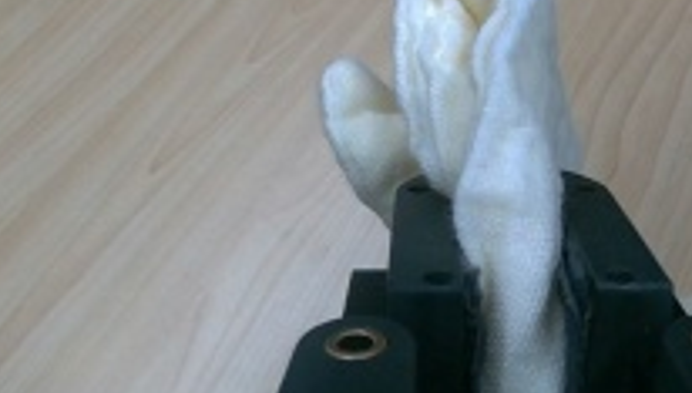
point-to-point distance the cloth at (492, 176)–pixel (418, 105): 18 mm
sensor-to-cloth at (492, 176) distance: 92 mm
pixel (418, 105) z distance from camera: 105 mm
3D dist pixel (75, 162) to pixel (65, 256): 51 mm
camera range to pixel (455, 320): 80 mm
